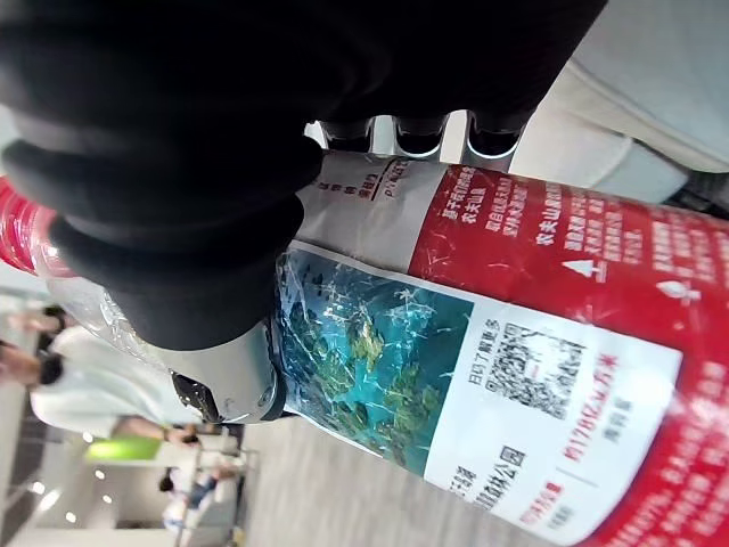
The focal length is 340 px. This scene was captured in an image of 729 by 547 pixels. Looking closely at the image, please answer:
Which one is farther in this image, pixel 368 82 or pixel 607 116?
pixel 607 116

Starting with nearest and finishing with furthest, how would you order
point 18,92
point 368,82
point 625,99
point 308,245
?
point 18,92 → point 368,82 → point 308,245 → point 625,99

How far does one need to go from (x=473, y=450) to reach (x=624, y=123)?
17.25 inches

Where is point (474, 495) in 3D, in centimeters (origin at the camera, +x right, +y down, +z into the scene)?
(2.8, 4.9, 8.1)

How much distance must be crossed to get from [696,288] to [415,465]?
2.85 inches

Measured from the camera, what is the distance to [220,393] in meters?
0.083

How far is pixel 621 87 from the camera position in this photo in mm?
343

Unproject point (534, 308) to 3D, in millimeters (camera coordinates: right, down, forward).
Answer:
(38, 5, 72)

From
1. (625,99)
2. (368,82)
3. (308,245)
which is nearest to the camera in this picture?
(368,82)

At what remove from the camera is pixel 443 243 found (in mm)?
83

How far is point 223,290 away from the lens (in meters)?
0.063

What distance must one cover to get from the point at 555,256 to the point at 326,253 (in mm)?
51

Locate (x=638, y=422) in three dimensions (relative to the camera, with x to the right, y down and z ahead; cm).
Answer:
(5.4, 2.6, 6.6)

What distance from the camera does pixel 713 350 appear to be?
0.064 metres

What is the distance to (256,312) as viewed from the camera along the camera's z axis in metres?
0.075

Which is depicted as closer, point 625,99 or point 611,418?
point 611,418

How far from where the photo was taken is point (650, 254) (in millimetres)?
73

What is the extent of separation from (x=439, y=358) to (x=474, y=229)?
31 millimetres

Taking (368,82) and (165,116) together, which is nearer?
(165,116)

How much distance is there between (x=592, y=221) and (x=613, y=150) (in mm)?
410

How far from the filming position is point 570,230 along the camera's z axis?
0.257 feet

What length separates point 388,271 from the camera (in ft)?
0.273

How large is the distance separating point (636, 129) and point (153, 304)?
0.483m
